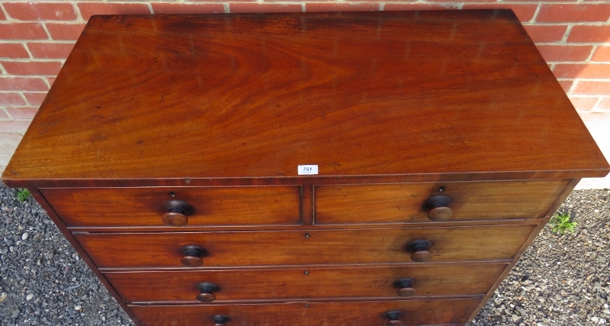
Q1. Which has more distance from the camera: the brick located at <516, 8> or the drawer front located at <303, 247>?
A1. the brick

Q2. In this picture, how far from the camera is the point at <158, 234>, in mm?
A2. 1351 millimetres

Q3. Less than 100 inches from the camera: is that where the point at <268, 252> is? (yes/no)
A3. yes

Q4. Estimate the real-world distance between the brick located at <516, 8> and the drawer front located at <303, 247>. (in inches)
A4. 36.3 inches

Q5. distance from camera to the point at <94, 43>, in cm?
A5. 145.2 centimetres

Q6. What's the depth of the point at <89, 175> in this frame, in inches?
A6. 45.6 inches

